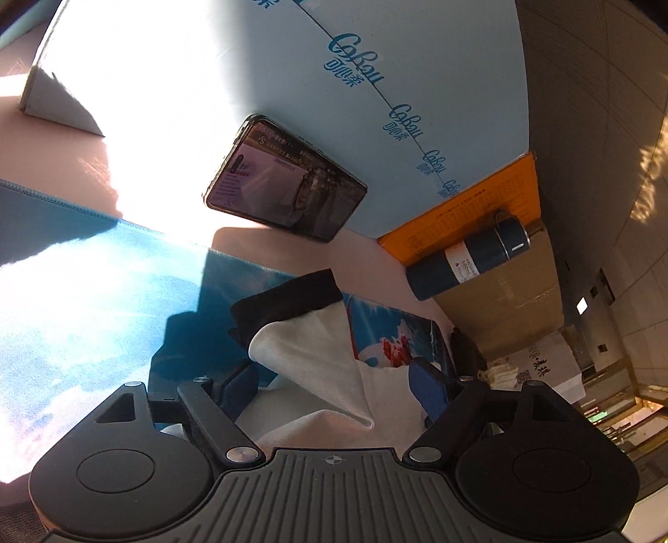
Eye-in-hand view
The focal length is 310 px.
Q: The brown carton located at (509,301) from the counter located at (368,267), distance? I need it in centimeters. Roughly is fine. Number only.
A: 43
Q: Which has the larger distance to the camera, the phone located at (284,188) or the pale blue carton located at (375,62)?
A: phone
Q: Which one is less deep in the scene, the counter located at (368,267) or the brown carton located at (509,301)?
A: counter
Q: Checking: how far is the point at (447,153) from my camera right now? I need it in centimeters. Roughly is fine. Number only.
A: 31
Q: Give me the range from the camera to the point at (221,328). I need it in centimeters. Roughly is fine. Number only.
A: 17
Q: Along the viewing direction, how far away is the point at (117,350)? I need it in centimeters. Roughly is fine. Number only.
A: 11
